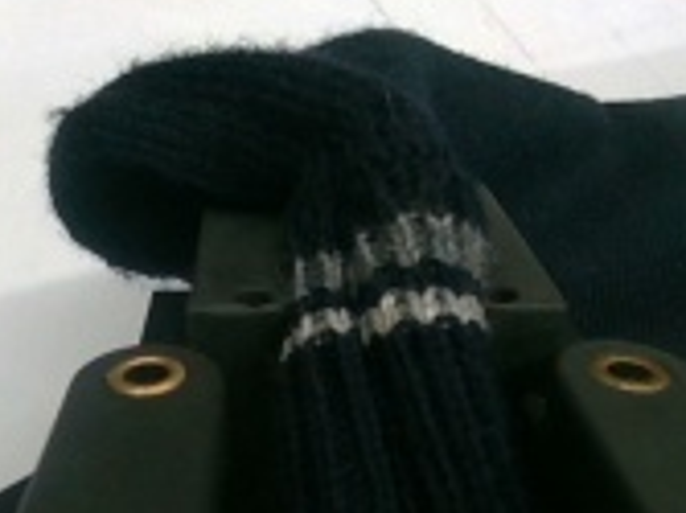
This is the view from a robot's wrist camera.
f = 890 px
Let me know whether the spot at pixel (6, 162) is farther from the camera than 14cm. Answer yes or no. yes
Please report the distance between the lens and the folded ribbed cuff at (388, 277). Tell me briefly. 9.0cm.
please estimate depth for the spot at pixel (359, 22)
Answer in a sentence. That's 25.0cm.
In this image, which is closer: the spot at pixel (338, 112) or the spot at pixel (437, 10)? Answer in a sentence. The spot at pixel (338, 112) is nearer.
